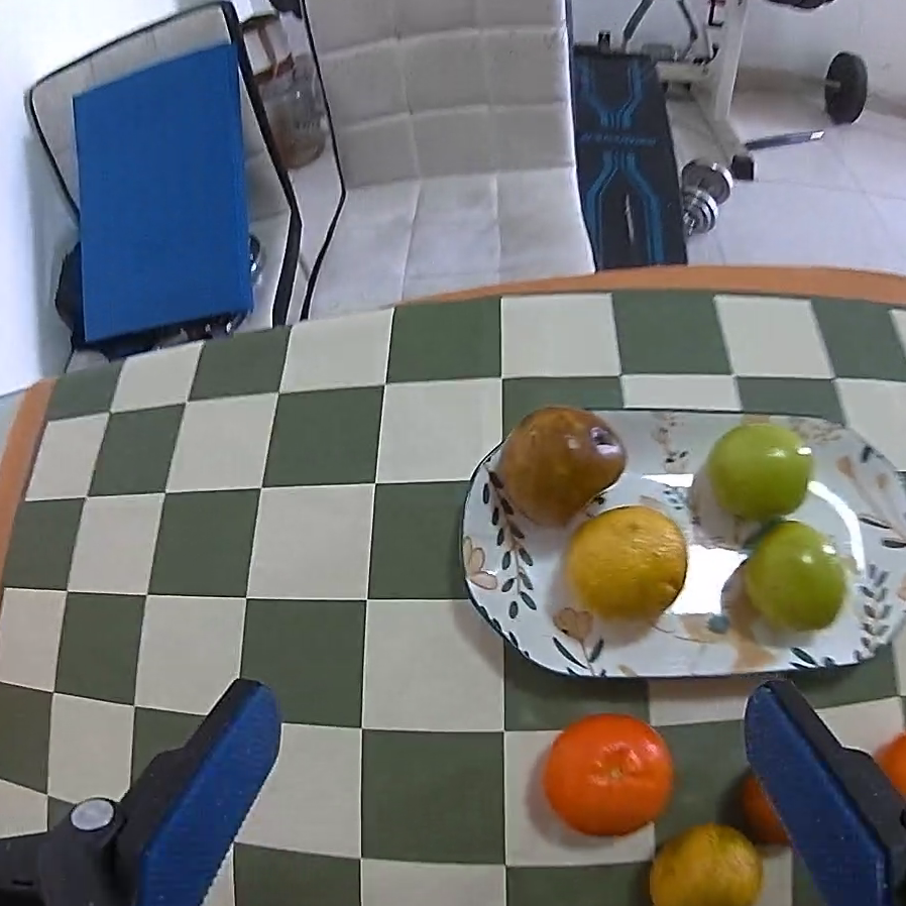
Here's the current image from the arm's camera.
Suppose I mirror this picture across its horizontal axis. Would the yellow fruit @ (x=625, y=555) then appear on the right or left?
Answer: Right.
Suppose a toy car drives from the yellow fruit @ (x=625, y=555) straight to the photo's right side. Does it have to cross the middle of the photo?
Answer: No.
